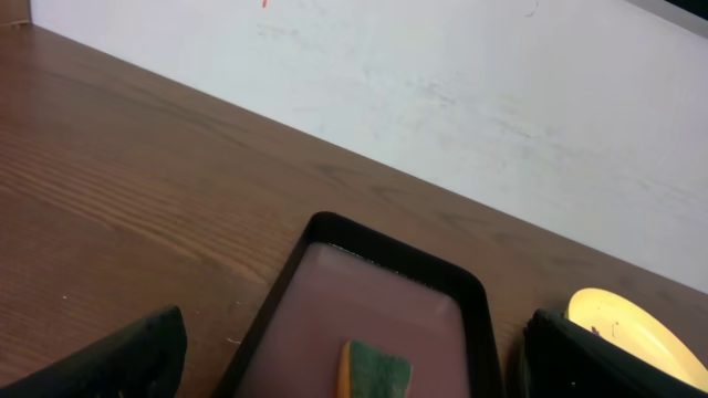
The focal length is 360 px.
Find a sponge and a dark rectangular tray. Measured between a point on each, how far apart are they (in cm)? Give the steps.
Sponge: pixel (374, 372), depth ≈ 24.7 cm
Dark rectangular tray: pixel (330, 230), depth ≈ 37.1 cm
Difference across the image ≈ 9.6 cm
Depth difference = 37.1 - 24.7 = 12.4 cm
Distance = √(difference across the image² + depth difference²) = √(9.6² + 12.4²) = 15.7 cm
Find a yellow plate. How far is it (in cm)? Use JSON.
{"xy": [601, 311], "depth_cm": 42.5}
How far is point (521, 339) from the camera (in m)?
0.382
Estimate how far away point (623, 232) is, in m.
0.651
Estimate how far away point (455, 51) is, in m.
0.530
